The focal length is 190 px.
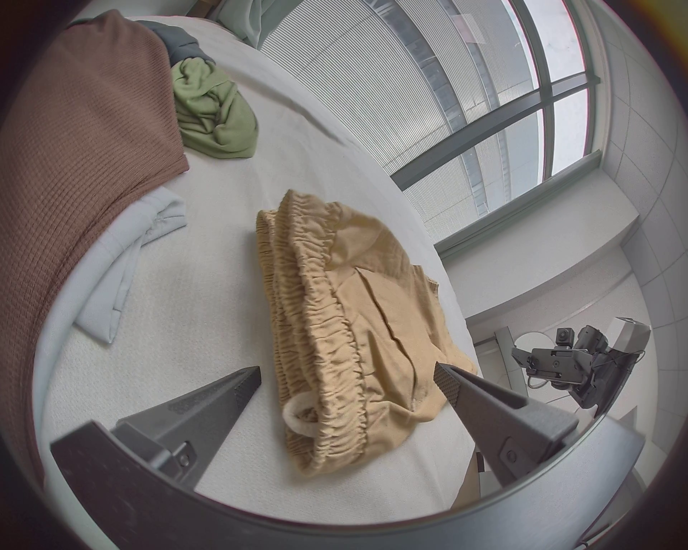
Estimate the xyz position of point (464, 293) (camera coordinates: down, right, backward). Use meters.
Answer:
(0.190, 1.302, -1.792)

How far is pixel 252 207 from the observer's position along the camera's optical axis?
0.135m

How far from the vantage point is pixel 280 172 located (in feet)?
0.599

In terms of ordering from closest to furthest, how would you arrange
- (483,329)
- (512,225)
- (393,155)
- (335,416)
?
(335,416) < (393,155) < (512,225) < (483,329)

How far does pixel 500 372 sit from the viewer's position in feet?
5.572

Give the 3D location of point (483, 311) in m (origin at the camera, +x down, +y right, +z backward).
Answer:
(0.372, 1.444, -1.629)

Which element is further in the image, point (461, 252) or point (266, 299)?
point (461, 252)

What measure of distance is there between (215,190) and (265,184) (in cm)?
5.4

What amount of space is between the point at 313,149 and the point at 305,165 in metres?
0.079

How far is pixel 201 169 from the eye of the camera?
0.109 m

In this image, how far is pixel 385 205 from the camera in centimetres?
50.1

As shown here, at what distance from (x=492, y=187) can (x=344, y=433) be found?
2.137 meters

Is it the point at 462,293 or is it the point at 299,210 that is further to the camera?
the point at 462,293

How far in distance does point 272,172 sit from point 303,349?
7.11 inches

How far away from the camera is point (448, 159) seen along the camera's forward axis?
1123 mm

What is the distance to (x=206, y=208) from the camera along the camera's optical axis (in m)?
0.104

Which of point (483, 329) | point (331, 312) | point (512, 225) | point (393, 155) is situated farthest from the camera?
point (483, 329)

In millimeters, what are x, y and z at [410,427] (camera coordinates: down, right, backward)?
(107, 47, -104)

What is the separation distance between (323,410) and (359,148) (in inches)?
36.51

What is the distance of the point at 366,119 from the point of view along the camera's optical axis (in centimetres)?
92.2

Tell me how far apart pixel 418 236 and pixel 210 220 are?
76.9 cm

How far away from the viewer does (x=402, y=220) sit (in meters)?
0.619

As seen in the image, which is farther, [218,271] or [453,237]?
[453,237]
